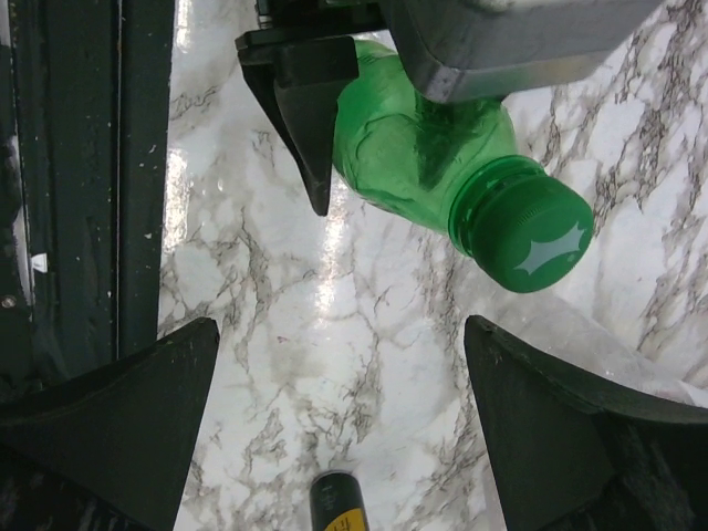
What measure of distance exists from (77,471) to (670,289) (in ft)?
1.726

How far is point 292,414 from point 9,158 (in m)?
0.318

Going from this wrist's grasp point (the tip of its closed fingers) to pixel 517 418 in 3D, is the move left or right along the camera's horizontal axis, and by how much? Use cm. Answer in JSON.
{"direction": "right", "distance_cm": 4.3}

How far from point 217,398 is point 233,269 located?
0.136 m

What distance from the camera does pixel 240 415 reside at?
1.400 feet

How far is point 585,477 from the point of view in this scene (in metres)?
0.070

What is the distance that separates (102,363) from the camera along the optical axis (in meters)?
0.386

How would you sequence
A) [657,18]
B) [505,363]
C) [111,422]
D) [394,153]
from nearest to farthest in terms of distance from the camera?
[111,422]
[505,363]
[394,153]
[657,18]

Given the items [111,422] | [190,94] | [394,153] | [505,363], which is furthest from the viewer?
[190,94]

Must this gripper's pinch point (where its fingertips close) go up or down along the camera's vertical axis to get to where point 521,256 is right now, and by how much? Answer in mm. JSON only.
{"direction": "up", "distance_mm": 22}

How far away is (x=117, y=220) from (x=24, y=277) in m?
0.083

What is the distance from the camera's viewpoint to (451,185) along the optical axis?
122 millimetres

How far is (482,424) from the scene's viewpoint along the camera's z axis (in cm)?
12.5

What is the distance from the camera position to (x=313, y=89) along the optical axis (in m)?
0.126

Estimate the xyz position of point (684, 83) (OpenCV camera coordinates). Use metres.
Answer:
(0.276, -0.156, 0.363)

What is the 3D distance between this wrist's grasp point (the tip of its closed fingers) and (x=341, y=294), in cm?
24.3

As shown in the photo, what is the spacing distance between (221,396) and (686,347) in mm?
503

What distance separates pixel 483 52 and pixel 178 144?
306 millimetres

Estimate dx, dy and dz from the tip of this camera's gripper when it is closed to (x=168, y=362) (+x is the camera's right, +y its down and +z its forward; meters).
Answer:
(-0.042, 0.005, -0.038)

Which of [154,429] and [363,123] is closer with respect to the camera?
[154,429]

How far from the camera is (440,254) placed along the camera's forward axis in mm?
391

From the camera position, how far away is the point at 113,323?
37.6 centimetres

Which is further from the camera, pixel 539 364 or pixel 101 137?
pixel 101 137

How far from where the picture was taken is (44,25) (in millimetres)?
285

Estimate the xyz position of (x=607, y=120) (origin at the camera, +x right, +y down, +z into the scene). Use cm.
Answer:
(21.3, -12.6, 36.5)

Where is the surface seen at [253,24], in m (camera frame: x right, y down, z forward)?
(-0.072, -0.170, 0.302)

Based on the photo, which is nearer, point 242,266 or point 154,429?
point 154,429
